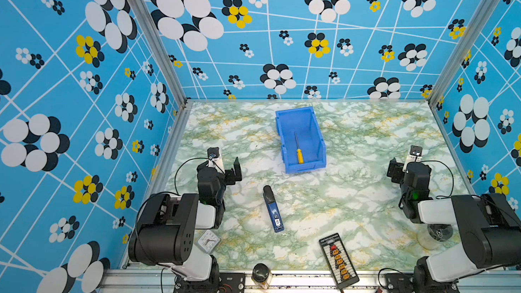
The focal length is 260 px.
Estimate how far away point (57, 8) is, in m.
0.611
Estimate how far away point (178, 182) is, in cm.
96.4
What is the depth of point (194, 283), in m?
0.641
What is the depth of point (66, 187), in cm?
64.0
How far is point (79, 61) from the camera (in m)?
0.681
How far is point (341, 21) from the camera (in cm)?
96.3
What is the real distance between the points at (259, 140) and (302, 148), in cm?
18.7
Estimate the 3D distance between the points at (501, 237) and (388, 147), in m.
0.623
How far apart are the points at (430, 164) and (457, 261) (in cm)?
51.4
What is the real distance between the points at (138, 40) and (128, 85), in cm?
17.6
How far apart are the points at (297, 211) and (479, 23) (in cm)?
91.8
